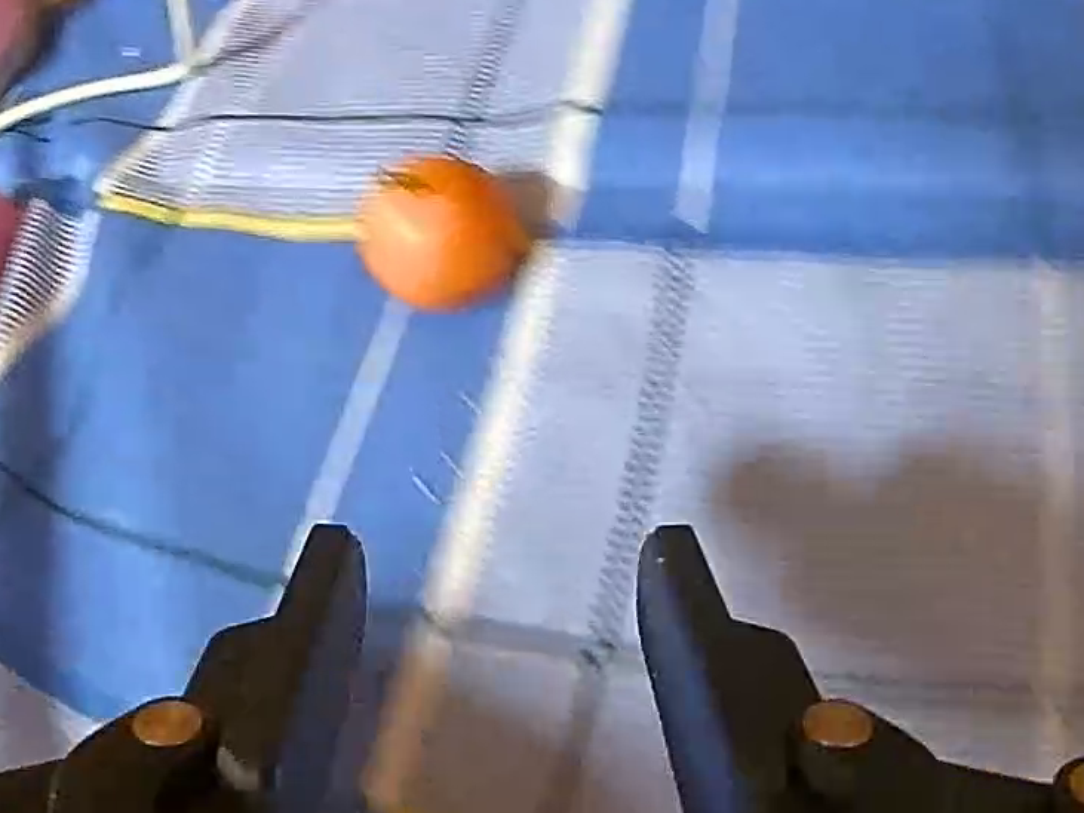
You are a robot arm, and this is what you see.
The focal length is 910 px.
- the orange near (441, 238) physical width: 4.1cm
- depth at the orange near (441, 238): 22.6cm
